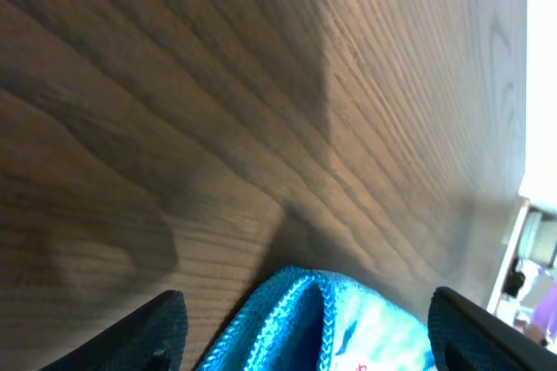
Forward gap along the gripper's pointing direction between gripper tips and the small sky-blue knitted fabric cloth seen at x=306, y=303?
30 mm

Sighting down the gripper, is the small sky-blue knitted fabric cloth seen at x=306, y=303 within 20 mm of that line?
No

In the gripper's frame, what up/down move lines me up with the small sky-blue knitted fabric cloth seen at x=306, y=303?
30 mm down

